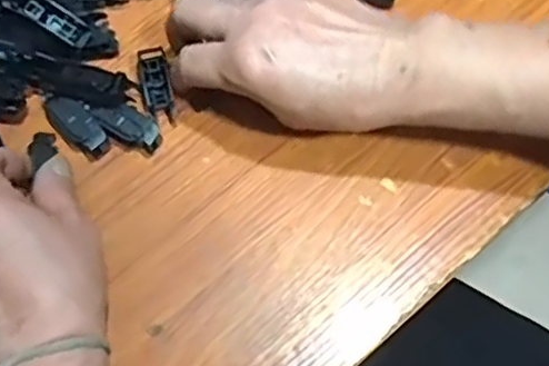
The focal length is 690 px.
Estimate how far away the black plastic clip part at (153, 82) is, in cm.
41.4
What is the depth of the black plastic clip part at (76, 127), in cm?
40.9
